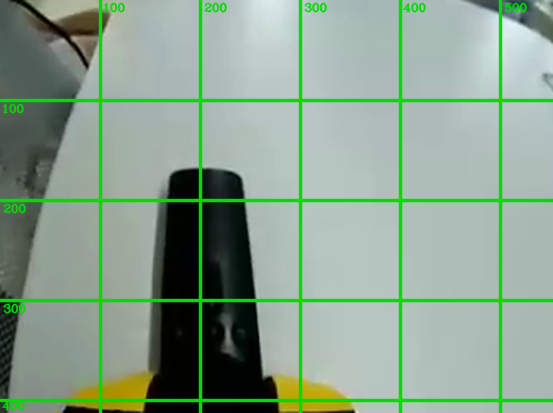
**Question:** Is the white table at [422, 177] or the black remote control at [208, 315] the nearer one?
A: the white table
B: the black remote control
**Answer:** B: the black remote control

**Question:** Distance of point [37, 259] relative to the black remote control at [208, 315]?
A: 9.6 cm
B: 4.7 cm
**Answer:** A: 9.6 cm

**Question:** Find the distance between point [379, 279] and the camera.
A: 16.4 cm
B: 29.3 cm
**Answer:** A: 16.4 cm

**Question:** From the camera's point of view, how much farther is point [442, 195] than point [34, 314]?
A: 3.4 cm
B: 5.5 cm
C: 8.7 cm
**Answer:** C: 8.7 cm

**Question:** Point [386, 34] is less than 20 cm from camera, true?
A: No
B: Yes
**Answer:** A: No

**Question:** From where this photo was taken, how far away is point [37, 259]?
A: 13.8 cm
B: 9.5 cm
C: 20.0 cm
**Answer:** A: 13.8 cm

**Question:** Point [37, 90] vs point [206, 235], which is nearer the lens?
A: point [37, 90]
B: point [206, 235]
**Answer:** B: point [206, 235]

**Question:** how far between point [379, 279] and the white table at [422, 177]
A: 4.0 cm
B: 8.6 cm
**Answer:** B: 8.6 cm

